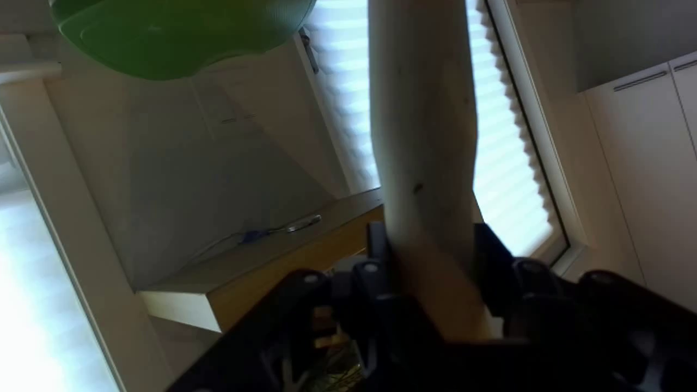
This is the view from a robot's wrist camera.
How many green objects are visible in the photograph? One green object
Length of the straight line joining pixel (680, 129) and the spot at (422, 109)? 1.84 meters
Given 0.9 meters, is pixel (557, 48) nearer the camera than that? no
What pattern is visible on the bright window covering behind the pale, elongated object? The window covering displays a series of parallel bands or pleats.
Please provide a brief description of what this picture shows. A tilted view of a room shows a pale, elongated object between dark gripper parts, with a green object above, a shelf-like ledge, bright covered windows and white cabinets in the background.
